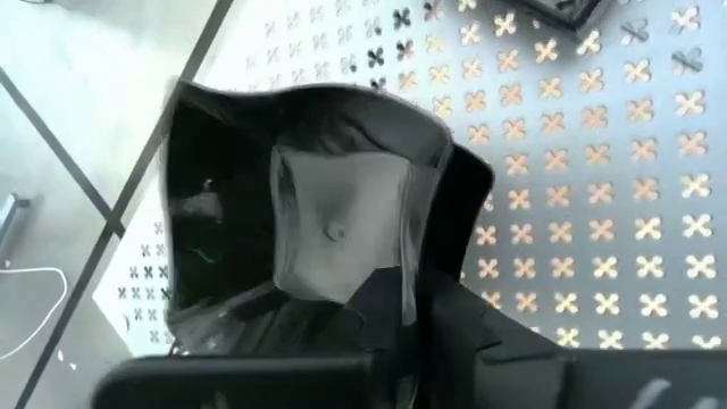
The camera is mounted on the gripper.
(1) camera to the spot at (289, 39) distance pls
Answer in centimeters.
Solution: 15.6 cm.
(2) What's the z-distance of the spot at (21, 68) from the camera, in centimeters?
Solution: 200.4 cm.
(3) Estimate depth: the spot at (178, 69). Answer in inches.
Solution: 60.6 in.
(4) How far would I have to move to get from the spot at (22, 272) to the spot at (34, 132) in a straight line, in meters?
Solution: 0.787 m.
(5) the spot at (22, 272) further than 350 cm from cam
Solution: No.
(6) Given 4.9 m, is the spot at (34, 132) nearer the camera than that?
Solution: Yes.
